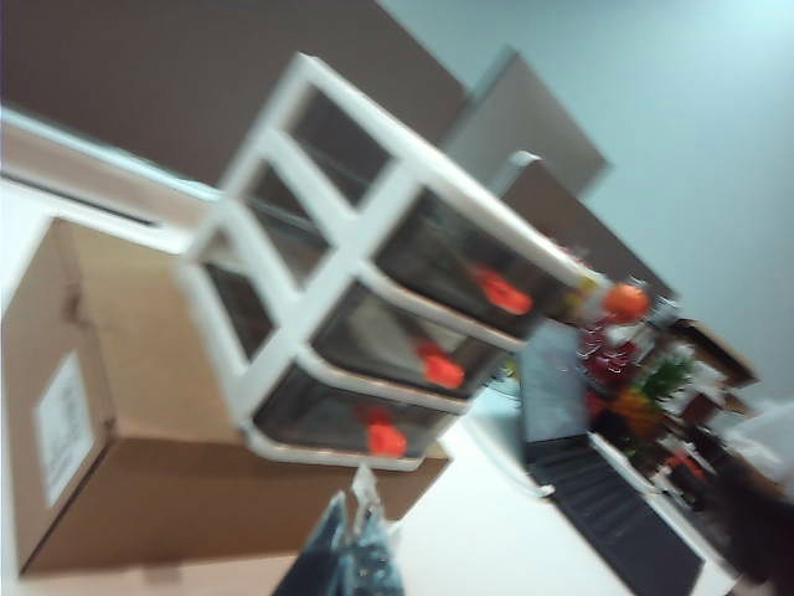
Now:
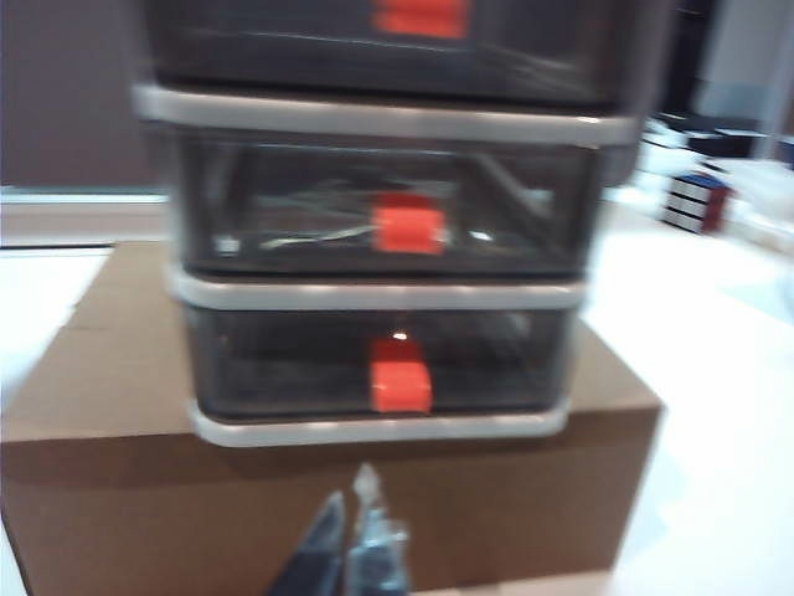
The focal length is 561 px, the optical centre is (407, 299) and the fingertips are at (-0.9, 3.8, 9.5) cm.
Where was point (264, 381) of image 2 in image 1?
[312, 423]
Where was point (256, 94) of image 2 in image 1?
[418, 295]
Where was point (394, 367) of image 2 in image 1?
[384, 429]
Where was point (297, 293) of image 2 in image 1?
[370, 385]
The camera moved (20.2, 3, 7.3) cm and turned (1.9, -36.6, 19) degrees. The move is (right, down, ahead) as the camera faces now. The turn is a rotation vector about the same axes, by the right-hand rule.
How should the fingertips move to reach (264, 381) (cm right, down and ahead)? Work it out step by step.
In image 1: (312, 423)
Lens distortion: small
Corrected for the turn = (312, 423) rotated by (-1.9, 36.6, -19) degrees = (746, 422)
Shift in x = 746 − 264 = 482 px
Pixels from centre = 746 − 407 = 339 px
Depth = (focal length × move right − pixels from centre × move ahead) ÷ shift = (561 × 20.2 − 339 × 7.3) ÷ 482 = (11332.2 − 2474.7) ÷ 482 = 8857.5 ÷ 482 = 18.4 cm
Right of the camera = (x − centre x) × depth ÷ focal length = (264 − 407) × 18.4 ÷ 561 = -4.7 cm
Down from the camera = (y − centre y) × depth ÷ focal length = (381 − 299) × 18.4 ÷ 561 = 2.7 cm
From the fingertips = (right, down, depth) − fingertips = (-4.7, 2.7, 18.4) − (-0.9, 3.8, 9.5) = (-3.8, -1.1, 8.9) cm
If I closed now, would that point be between the fingertips? no
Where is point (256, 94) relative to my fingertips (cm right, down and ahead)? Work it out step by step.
In image 1: (418, 295)
Lens distortion: small
Corrected for the turn = (418, 295) rotated by (-1.9, 36.6, -19) degrees = (833, 240)
Shift in x = 833 − 256 = 577 px
Pixels from centre = 833 − 407 = 426 px
Depth = (focal length × move right − pixels from centre × move ahead) ÷ shift = (561 × 20.2 − 426 × 7.3) ÷ 577 = (11332.2 − 3109.8) ÷ 577 = 8222.4 ÷ 577 = 14.3 cm
Right of the camera = (x − centre x) × depth ÷ focal length = (256 − 407) × 14.3 ÷ 561 = -3.8 cm
Down from the camera = (y − centre y) × depth ÷ focal length = (94 − 299) × 14.3 ÷ 561 = -5.2 cm
From the fingertips = (right, down, depth) − fingertips = (-3.8, -5.2, 14.3) − (-0.9, 3.8, 9.5) = (-2.9, -9.0, 4.8) cm
If I closed now, would that point be between the fingertips? no
